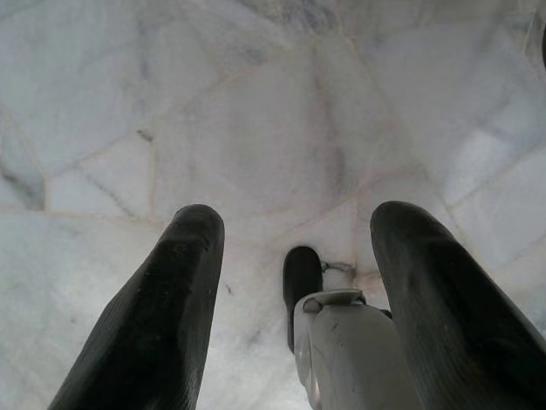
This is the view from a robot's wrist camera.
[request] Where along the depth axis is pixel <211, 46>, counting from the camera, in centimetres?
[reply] 69.1cm
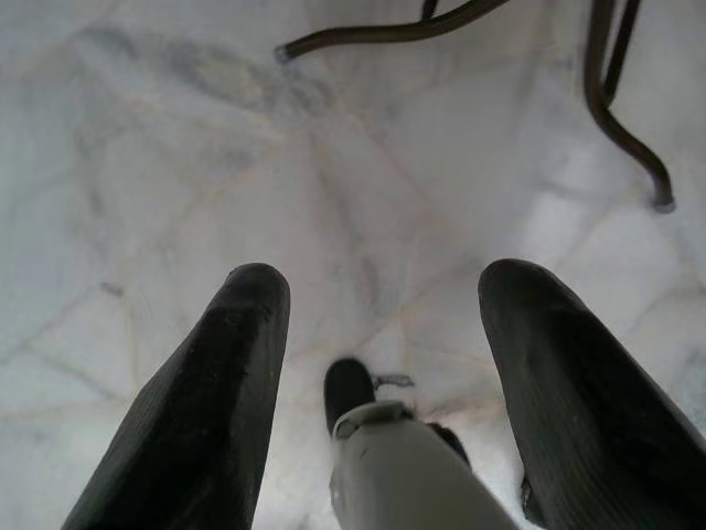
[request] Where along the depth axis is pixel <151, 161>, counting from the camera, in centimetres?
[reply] 66.7cm
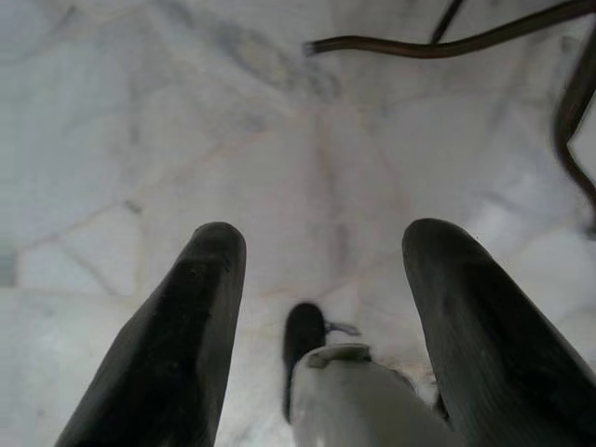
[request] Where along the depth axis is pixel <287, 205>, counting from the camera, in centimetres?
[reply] 67.5cm
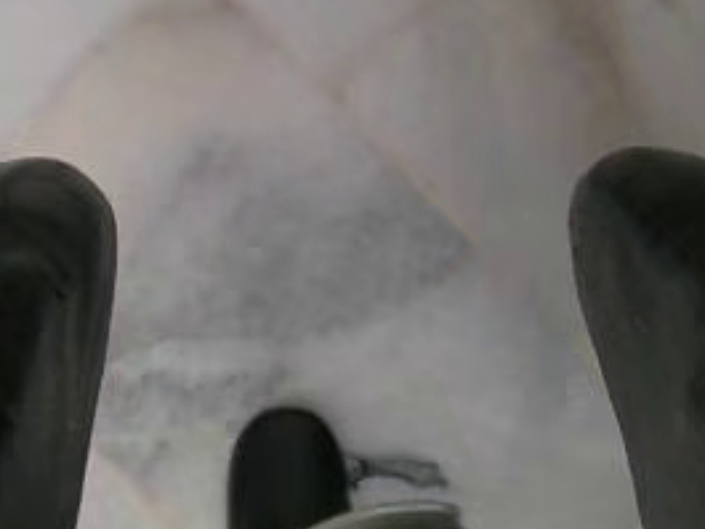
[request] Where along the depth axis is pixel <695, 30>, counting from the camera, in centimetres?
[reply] 70.6cm
